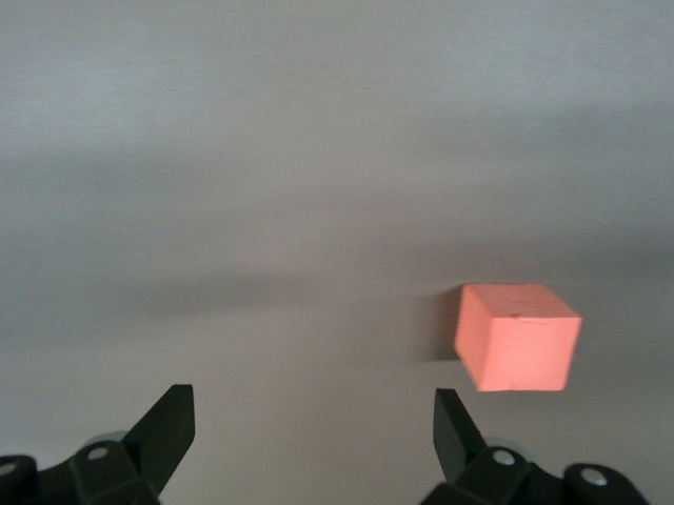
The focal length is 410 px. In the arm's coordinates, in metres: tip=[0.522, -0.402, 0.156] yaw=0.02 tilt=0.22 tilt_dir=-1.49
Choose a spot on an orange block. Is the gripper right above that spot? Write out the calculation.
Orange block: pixel (516, 330)
Spot straight below the gripper: (323, 274)
Offset right in the image ≈ 0.131 m
Offset up in the image ≈ -0.023 m
Image right, in the arm's axes = (cos(yaw), sin(yaw)) = (cos(0.02), sin(0.02)) = (1.000, 0.020)
Image up, in the arm's axes = (-sin(yaw), cos(yaw)) = (-0.020, 1.000)
Move = offset right * image right + offset up * image up = 0.131 * (1.000, 0.020) + (-0.023) * (-0.020, 1.000) = (0.131, -0.020) m
Goal = tip + move = (0.522, -0.402) + (0.131, -0.020) = (0.653, -0.422) m
Distance to move = sqrt(0.131^2 + (-0.020)^2) = 0.133 m
Lined up (within 0.02 m)? 0.133 >= 0.02, so no
